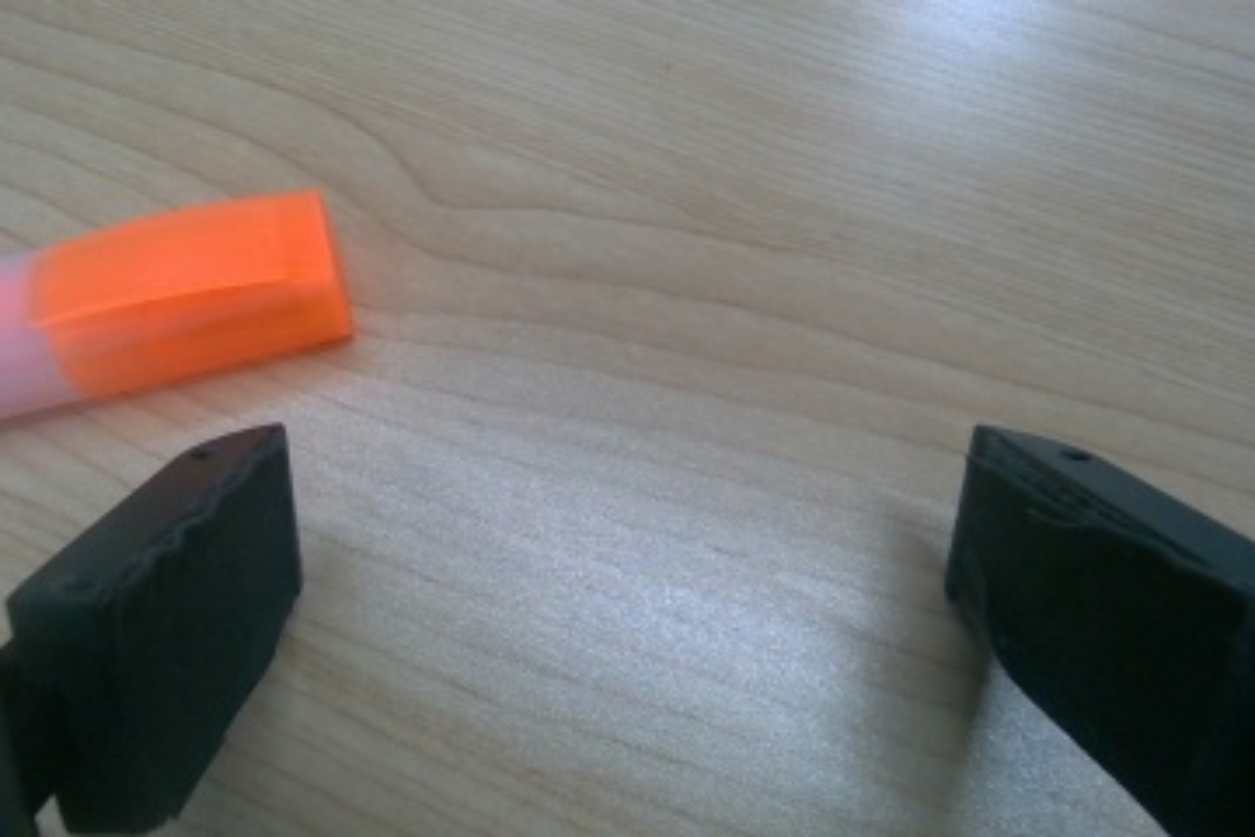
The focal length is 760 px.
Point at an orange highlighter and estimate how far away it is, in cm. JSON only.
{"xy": [189, 291], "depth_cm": 10.6}
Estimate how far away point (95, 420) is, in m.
0.114
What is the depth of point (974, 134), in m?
0.140
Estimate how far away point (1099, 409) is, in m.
0.115
